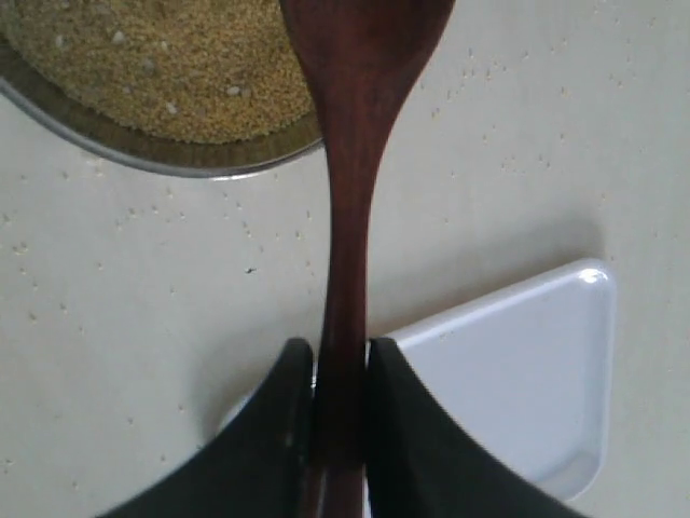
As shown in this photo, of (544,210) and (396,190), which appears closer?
(396,190)

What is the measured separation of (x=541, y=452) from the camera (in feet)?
1.25

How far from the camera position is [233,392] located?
25.9 cm

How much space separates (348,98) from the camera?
4.19 inches

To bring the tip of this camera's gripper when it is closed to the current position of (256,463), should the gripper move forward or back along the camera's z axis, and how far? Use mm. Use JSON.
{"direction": "back", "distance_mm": 49}

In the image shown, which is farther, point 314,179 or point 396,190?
point 396,190

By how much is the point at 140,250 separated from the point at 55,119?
0.300 feet

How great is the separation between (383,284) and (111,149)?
0.544 ft

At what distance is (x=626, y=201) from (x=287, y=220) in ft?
0.74

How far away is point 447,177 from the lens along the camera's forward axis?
27.5cm

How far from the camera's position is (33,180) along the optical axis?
196 mm

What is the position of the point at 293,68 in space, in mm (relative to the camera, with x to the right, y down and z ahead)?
(-16, -57, 181)

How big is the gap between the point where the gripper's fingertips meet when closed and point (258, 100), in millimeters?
100

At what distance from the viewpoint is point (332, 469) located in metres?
0.10

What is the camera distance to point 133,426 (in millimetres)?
243

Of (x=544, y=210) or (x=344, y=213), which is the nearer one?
(x=344, y=213)

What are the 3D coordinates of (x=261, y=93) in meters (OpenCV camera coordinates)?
(-0.027, -0.048, 0.178)

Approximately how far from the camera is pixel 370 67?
0.11m

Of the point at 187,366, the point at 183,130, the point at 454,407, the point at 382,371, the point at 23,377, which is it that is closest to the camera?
the point at 382,371

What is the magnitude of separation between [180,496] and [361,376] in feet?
0.15

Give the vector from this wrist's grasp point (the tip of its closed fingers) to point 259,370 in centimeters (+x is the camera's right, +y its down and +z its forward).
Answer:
(-4.0, 3.4, 14.2)

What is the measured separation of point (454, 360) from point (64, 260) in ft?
0.70

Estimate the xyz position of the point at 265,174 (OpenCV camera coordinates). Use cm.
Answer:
(-3.4, -2.7, 23.3)

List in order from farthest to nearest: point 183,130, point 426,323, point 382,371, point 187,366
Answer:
1. point 426,323
2. point 187,366
3. point 183,130
4. point 382,371

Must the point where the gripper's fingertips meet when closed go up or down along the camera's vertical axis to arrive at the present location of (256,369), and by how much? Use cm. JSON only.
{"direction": "down", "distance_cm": 3.3}

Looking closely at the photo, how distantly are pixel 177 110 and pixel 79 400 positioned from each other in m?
0.14

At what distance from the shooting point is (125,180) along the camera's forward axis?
0.687 feet
